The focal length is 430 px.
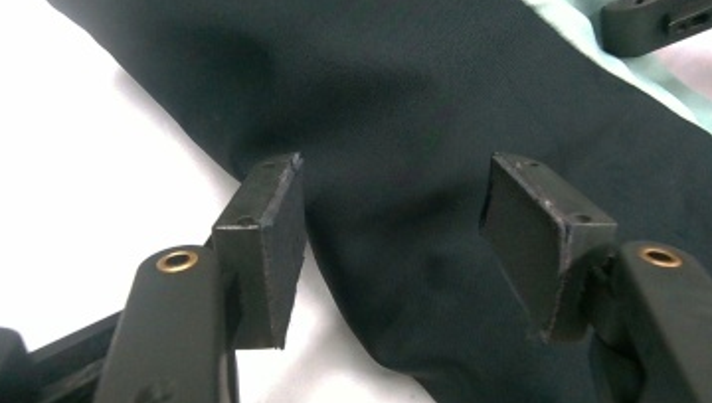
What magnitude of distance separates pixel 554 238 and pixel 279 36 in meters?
0.081

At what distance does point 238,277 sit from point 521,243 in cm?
5.9

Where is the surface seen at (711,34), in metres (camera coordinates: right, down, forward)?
(0.208, -0.098, 0.244)

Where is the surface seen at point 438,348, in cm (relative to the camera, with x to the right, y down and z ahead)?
(2.5, 4.4, 12.6)

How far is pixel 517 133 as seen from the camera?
0.475 feet

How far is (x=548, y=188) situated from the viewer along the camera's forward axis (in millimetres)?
89

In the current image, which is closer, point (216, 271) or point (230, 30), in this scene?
point (216, 271)

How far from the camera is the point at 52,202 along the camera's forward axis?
0.454 ft

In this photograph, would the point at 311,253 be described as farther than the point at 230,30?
Yes

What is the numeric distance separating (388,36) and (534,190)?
0.059 meters

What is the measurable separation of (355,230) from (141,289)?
0.237 ft

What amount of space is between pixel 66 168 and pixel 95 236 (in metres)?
0.027

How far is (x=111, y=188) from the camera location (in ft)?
0.472

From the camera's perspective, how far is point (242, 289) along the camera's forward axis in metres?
0.077

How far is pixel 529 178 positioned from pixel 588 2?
134mm

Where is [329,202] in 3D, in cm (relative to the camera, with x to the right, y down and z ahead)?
(-0.8, 0.0, 12.5)

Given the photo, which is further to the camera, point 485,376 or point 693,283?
point 485,376

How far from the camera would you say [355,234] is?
131 mm

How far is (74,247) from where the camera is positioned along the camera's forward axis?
0.133 m

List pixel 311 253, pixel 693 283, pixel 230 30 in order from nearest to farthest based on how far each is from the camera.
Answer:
pixel 693 283, pixel 230 30, pixel 311 253

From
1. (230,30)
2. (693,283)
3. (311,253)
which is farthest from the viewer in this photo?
(311,253)

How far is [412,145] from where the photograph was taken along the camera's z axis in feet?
0.428

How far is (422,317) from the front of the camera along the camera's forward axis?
12.9cm
